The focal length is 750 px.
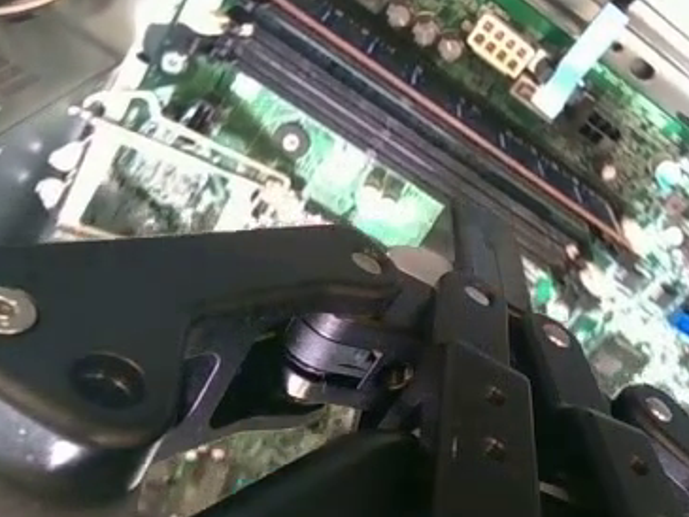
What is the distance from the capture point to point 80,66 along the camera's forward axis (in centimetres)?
23.7

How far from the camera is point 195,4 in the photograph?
220mm

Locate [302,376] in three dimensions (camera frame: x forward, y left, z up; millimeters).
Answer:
(109, 6, -17)

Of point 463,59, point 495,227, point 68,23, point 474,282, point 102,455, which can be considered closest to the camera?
point 102,455

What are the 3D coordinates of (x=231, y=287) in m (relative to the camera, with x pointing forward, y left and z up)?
(0.095, 0.014, -0.004)

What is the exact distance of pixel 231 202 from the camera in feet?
0.846

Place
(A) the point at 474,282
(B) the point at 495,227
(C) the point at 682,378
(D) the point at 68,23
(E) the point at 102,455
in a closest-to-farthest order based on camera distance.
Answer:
(E) the point at 102,455 < (A) the point at 474,282 < (B) the point at 495,227 < (D) the point at 68,23 < (C) the point at 682,378

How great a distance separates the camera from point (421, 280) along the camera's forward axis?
127mm

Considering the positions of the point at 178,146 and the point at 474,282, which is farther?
the point at 178,146

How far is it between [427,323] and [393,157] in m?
0.135

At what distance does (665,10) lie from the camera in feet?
0.754

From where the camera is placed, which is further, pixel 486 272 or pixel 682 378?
pixel 682 378

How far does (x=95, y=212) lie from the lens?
264mm

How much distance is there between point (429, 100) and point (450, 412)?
5.60 inches

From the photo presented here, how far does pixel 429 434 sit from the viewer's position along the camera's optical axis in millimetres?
84

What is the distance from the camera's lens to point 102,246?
9.0 cm

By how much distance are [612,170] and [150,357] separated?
0.621ft

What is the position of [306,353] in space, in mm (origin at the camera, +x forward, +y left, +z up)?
(111, 5, -14)

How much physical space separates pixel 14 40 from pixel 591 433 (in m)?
0.205

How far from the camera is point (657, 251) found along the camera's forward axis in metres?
0.254

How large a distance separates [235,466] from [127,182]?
13.1 centimetres

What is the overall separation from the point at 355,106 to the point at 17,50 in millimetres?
97
